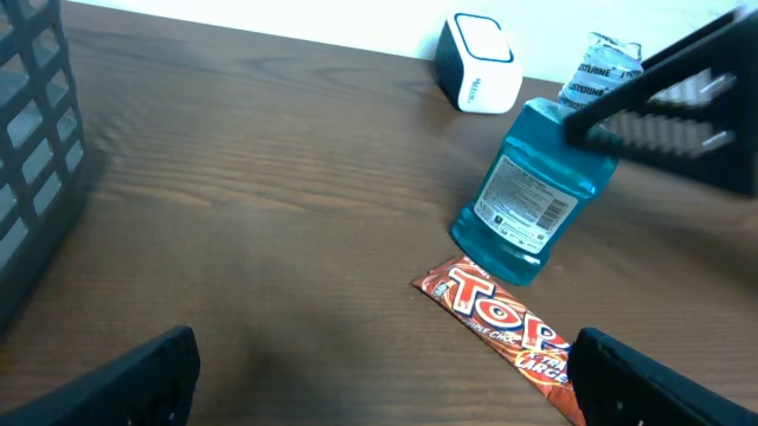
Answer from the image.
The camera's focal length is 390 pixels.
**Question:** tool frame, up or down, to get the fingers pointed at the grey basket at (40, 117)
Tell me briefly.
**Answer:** Move up.

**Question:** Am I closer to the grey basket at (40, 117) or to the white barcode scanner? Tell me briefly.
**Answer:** The grey basket is the nearer one.

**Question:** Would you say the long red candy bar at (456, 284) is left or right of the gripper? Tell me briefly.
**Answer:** Easy: right.

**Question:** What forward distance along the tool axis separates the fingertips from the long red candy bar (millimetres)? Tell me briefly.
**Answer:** 161 mm or so.

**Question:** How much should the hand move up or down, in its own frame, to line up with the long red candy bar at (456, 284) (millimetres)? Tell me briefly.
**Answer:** Shift 99 mm down.

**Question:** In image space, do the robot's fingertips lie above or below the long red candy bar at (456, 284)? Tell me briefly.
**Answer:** In the frame, the robot's fingertips are below the long red candy bar at (456, 284).

